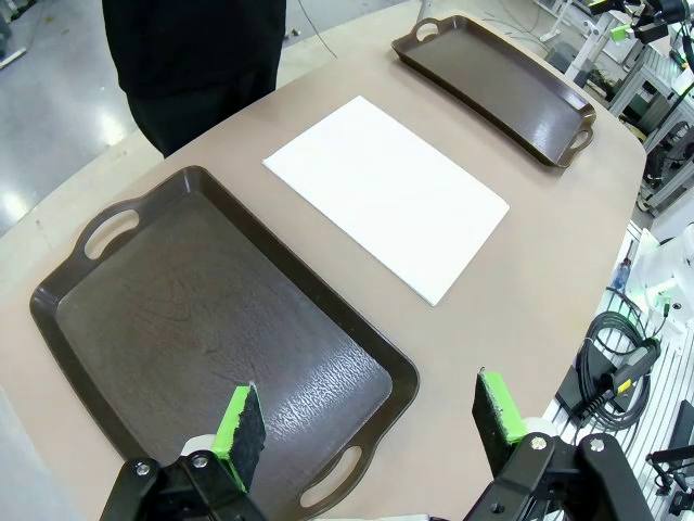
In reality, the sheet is 29.5 cm wide.
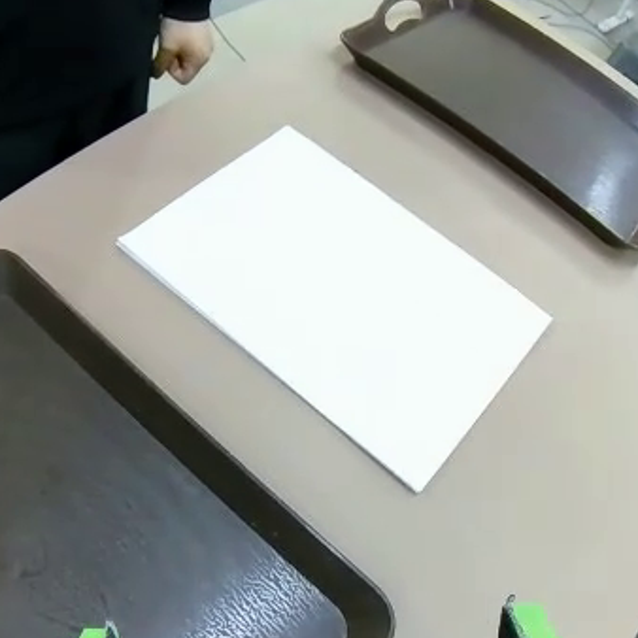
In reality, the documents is 29.6 cm wide.
